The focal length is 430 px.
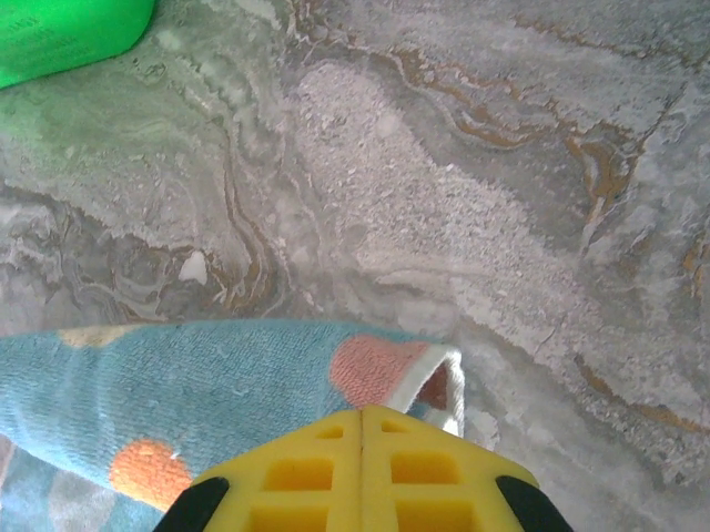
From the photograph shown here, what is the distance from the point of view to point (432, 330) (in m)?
0.169

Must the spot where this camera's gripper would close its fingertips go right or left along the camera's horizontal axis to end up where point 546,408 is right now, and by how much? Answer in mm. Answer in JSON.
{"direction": "right", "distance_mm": 63}

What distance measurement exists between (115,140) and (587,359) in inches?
12.40

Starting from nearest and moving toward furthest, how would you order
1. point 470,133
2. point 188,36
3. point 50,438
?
point 50,438 → point 470,133 → point 188,36

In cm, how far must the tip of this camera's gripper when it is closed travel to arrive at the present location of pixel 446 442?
2.4

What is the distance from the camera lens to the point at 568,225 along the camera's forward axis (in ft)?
0.513

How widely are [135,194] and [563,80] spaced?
24.8cm

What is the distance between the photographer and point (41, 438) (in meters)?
0.143

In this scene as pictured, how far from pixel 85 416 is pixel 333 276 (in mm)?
105

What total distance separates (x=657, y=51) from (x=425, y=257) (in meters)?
0.113

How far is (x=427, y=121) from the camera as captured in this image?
193 mm

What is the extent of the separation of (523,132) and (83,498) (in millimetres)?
251

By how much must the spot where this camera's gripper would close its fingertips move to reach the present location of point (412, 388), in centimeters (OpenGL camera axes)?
(1.4, 0.3, -2.1)

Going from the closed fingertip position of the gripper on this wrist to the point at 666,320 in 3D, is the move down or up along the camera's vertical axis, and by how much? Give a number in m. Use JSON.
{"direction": "up", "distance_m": 0.018}

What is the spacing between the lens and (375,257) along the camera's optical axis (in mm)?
188

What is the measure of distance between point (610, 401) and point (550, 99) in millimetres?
115

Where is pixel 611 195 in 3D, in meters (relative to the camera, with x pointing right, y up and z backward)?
(0.090, 0.025, -0.152)

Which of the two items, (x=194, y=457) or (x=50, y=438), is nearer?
(x=194, y=457)

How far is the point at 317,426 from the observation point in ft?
0.270

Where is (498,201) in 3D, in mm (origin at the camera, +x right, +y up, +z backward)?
(56, 26, -170)

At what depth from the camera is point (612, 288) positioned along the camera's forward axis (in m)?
0.145

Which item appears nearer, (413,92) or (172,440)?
(172,440)

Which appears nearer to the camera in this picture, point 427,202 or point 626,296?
point 626,296

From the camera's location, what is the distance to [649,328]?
0.138 meters

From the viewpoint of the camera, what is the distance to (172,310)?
0.235 m

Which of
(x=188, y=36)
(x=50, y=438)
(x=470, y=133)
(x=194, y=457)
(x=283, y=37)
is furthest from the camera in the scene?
(x=188, y=36)

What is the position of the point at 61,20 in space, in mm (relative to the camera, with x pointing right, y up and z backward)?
(-185, 155, -269)
